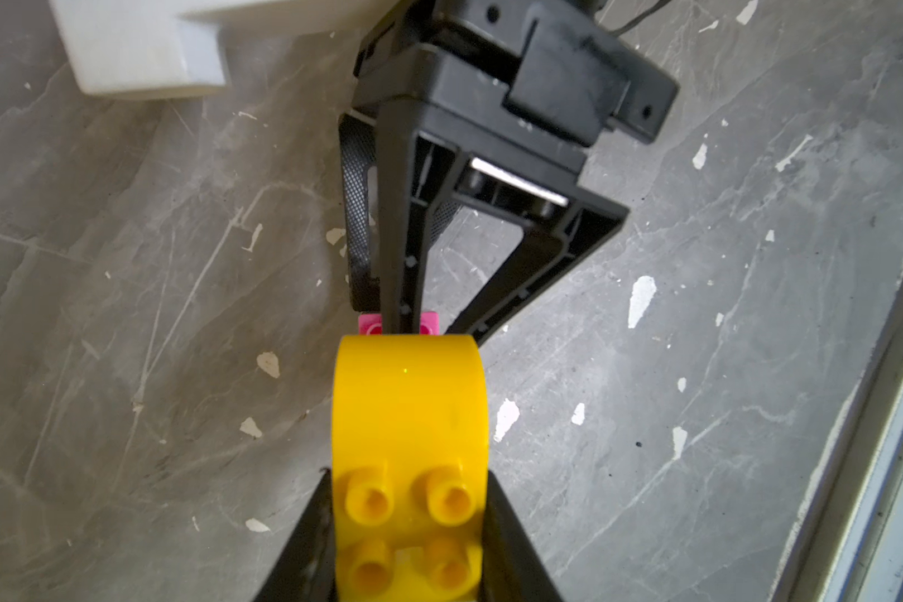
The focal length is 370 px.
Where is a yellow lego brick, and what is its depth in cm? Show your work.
Position in the image: (410, 420)
Edge pixels: (332, 470), (488, 470)
Size in the image = 488 - 332 = 156 px
Real size ≈ 3.0 cm
Distance = focal length × real size / size in the image = 370 × 3.0 / 156 = 7.1 cm
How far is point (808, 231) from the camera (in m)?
0.200
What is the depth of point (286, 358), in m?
0.182
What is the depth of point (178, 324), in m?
0.179
